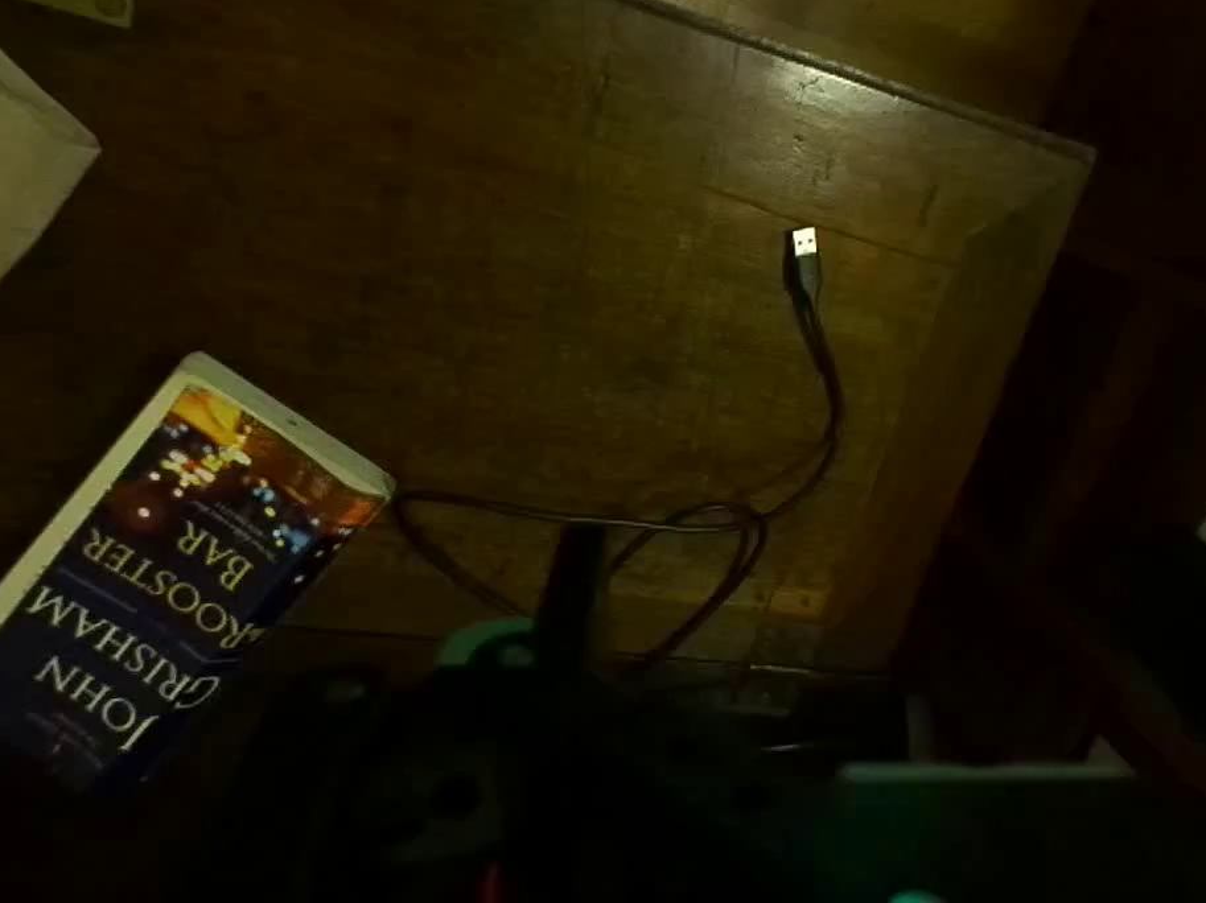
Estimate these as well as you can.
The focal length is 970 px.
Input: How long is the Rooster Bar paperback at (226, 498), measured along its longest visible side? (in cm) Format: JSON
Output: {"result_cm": 20.5}
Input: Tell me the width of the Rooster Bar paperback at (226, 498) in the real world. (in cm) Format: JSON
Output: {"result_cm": 10.3}
